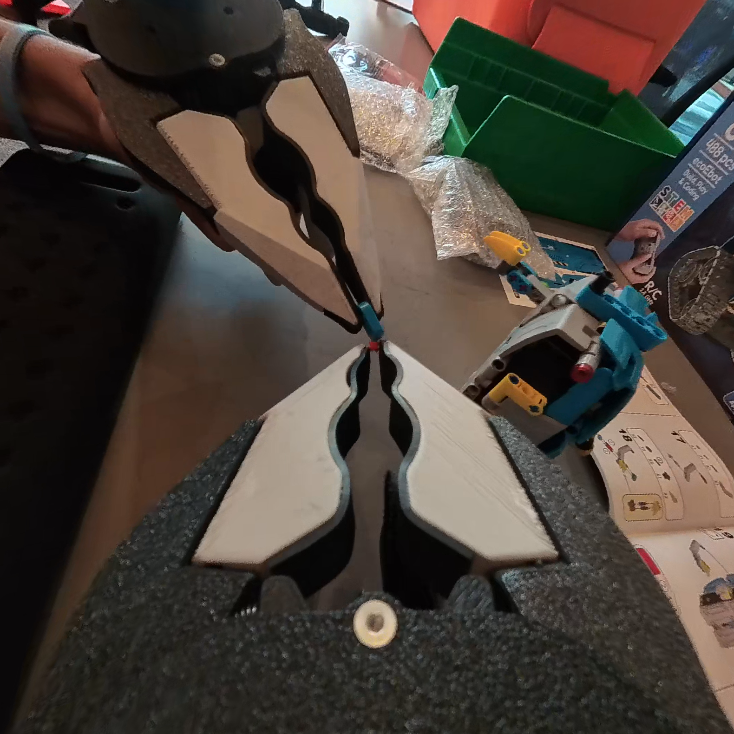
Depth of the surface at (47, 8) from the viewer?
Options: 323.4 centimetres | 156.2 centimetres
156.2 centimetres
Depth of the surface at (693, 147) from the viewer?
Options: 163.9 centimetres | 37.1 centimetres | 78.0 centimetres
37.1 centimetres
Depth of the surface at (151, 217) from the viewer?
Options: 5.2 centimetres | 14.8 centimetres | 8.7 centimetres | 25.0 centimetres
25.0 centimetres
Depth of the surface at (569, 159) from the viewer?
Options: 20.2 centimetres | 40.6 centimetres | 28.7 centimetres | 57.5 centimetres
40.6 centimetres
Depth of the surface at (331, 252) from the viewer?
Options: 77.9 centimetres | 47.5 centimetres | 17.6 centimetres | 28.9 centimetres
17.6 centimetres
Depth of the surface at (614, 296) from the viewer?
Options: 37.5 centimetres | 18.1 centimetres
18.1 centimetres
